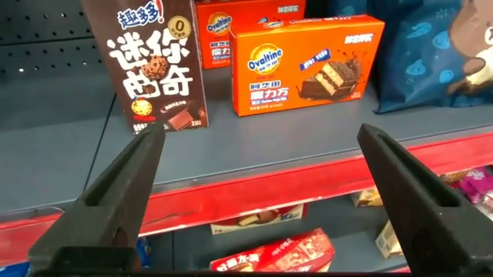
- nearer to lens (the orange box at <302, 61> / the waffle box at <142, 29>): waffle box
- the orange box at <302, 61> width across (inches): 4.1
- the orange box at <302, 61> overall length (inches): 6.9
